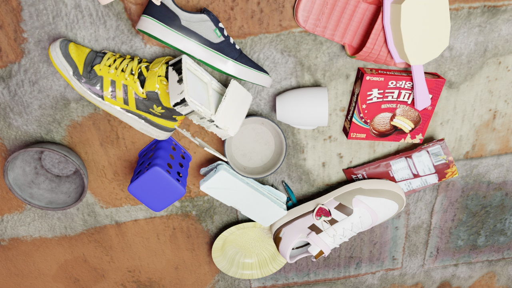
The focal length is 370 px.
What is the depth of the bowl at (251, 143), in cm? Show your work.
Opposite edges: (254, 115), (254, 179)
Physical span: about 12.1 cm
Span in the image = 179 - 115 = 64 px
Distance from the camera = focal length * physical span / span in the image = 370 * 12.1 / 64 = 70.0 cm
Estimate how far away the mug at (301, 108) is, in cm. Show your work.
Opposite edges: (275, 108), (328, 108)
Physical span: about 9.7 cm
Span in the image = 328 - 275 = 53 px
Distance from the camera = focal length * physical span / span in the image = 370 * 9.7 / 53 = 67.7 cm
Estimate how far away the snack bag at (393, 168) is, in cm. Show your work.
Opposite edges: (349, 181), (449, 149)
Physical span: about 22.0 cm
Span in the image = sqrt((449 - 349)^2 + (181 - 149)^2) = 105 px
Distance from the camera = focal length * physical span / span in the image = 370 * 22.0 / 105 = 77.5 cm
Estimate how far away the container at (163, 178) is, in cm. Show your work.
Opposite edges: (172, 137), (149, 209)
Physical span: about 14.2 cm
Span in the image = sqrt((172 - 149)^2 + (209 - 137)^2) = 76 px
Distance from the camera = focal length * physical span / span in the image = 370 * 14.2 / 76 = 69.1 cm
